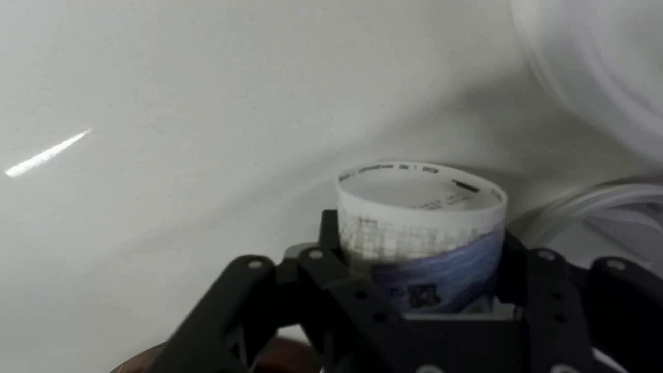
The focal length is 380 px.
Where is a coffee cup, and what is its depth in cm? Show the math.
Position in the image: (422, 227)
Edge pixels: (339, 238), (504, 238)
Size in pixels = 504 - 339 = 165 px
True size ≈ 5.6 cm
Distance from the camera = focal length · true size / size in pixels = 380 · 5.6 / 165 = 12.9 cm
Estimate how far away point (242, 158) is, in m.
0.17
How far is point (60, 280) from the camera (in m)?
0.20
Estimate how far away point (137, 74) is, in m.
0.15
